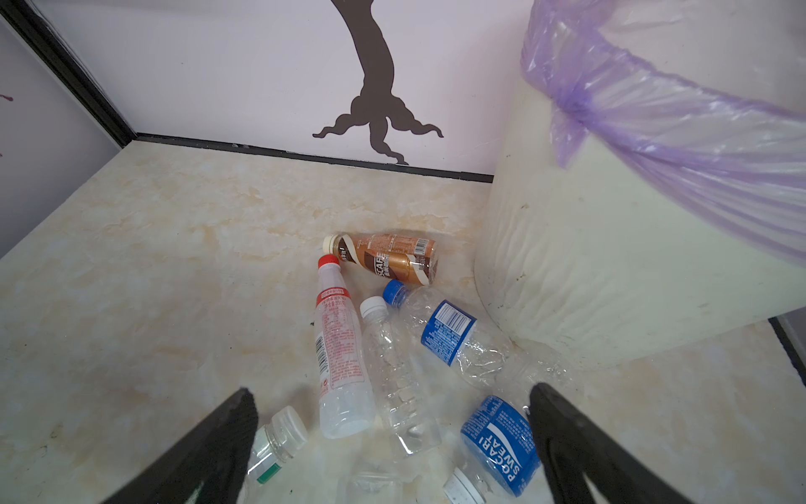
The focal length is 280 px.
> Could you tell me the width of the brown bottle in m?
0.051
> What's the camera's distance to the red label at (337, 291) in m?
0.348
